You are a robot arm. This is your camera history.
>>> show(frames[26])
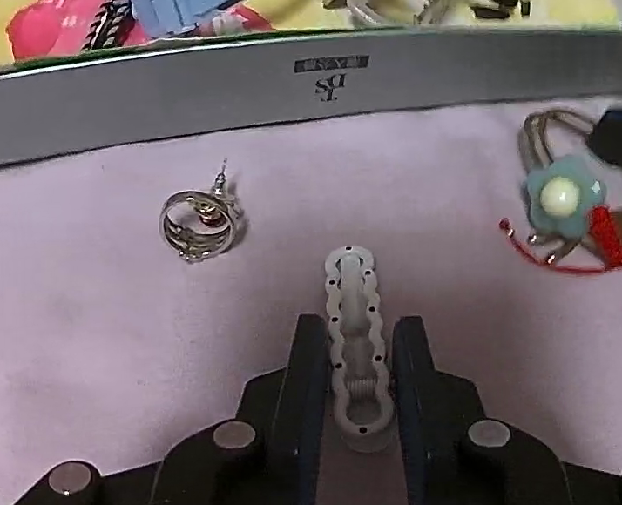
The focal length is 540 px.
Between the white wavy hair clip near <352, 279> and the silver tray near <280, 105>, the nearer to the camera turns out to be the white wavy hair clip.
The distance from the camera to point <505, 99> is 19 centimeters.
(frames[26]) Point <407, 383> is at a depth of 9 centimeters.
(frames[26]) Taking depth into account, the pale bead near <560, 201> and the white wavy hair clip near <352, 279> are 7 centimeters apart.
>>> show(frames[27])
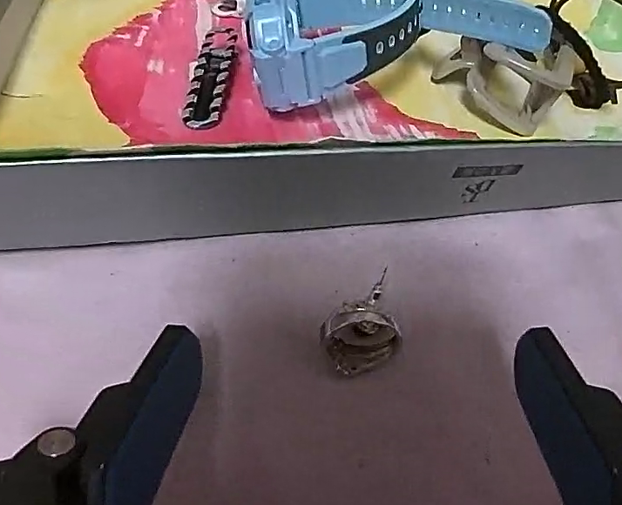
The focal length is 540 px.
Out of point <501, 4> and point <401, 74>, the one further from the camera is point <401, 74>.
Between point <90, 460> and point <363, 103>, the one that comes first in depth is point <90, 460>.
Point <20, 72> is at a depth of 19 centimeters.
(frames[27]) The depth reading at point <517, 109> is 20 centimeters.
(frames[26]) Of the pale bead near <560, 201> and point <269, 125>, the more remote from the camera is point <269, 125>.
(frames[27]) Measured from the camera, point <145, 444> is 9 centimeters away.
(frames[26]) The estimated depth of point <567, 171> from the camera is 15 centimeters.
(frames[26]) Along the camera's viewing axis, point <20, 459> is 11 centimeters out.
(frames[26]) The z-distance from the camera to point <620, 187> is 17 centimeters.
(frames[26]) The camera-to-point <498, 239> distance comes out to 15 centimeters.
